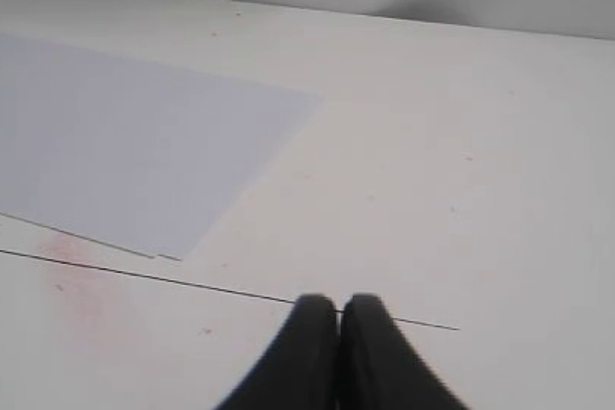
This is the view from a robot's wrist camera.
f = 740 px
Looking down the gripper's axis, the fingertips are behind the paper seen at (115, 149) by 37.4 centimeters.
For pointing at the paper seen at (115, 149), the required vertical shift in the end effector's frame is down.
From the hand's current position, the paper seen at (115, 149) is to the left.
